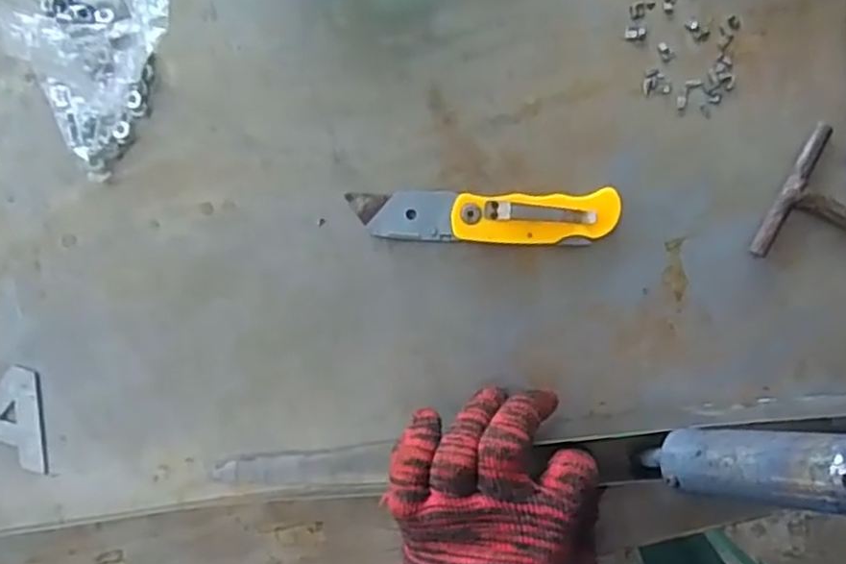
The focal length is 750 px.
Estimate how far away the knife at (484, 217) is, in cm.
40.6
